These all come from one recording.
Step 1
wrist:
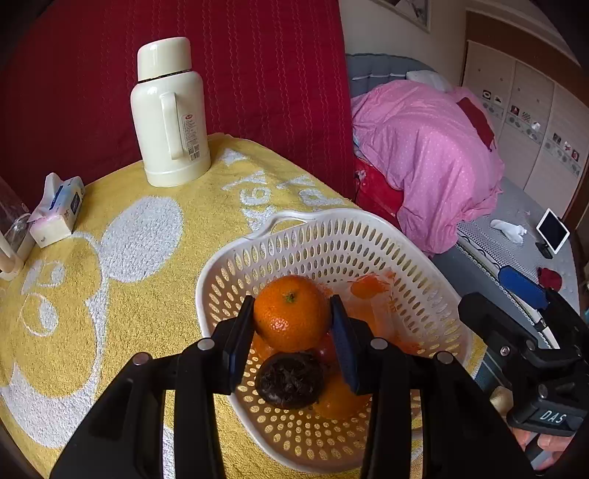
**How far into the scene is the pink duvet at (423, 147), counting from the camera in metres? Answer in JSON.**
{"estimate_m": 0.811}

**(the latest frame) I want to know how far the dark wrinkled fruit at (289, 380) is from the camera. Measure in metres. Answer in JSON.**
{"estimate_m": 0.114}

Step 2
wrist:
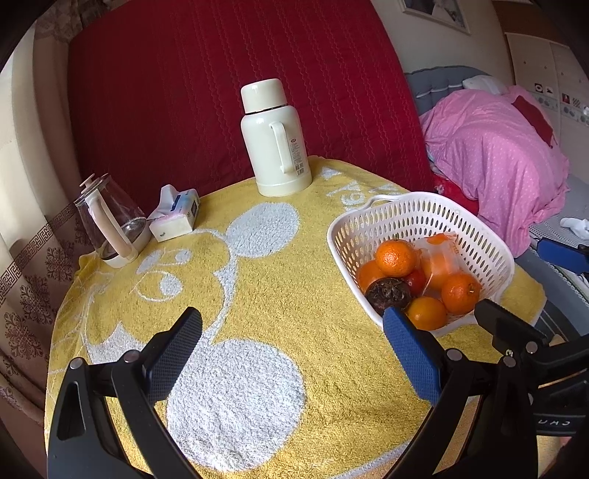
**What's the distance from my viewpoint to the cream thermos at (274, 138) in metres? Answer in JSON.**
{"estimate_m": 0.391}

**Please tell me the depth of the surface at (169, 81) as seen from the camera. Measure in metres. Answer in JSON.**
{"estimate_m": 0.690}

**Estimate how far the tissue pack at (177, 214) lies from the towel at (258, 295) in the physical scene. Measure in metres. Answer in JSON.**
{"estimate_m": 0.263}

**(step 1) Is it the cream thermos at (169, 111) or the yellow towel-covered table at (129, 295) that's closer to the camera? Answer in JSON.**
{"estimate": "yellow towel-covered table"}

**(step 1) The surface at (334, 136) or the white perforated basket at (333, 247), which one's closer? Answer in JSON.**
{"estimate": "white perforated basket at (333, 247)"}

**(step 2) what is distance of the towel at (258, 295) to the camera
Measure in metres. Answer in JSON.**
{"estimate_m": 0.270}

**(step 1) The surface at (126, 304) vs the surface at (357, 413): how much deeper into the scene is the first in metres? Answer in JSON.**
{"estimate_m": 0.064}

